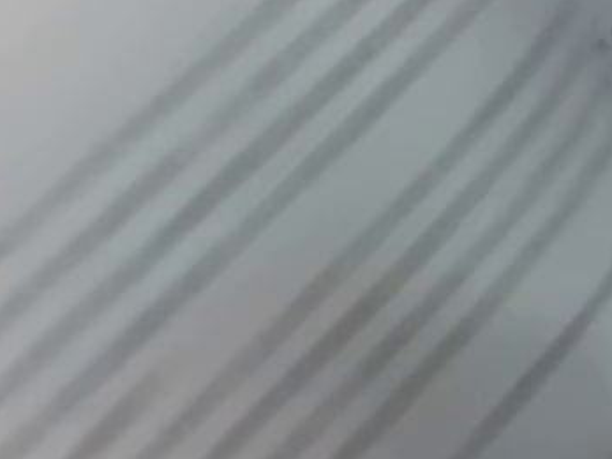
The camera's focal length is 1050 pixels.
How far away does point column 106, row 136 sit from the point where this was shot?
~7.2 inches.
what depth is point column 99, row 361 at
~7.1 inches.
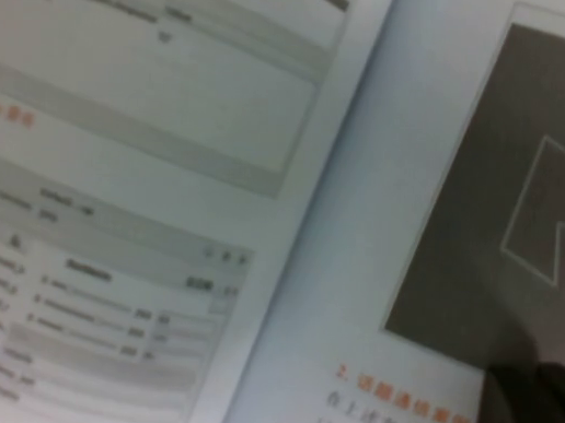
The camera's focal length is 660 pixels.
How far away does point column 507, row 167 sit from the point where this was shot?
~5.1 inches.
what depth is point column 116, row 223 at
~5.2 inches.
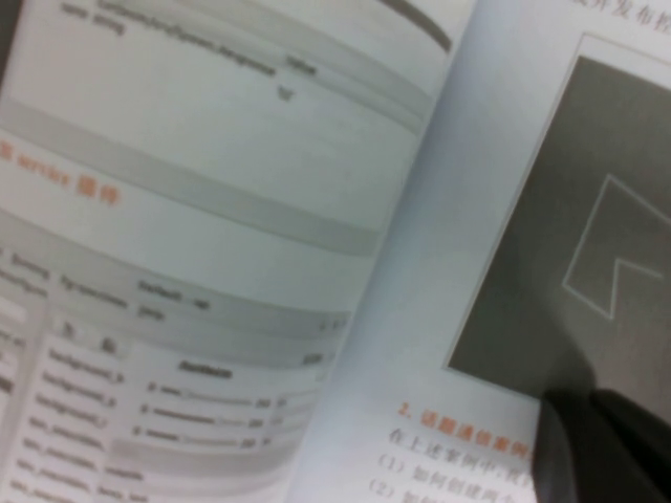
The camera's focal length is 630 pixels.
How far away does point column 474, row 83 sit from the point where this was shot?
~4.5 inches.
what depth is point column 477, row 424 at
~4.9 inches.
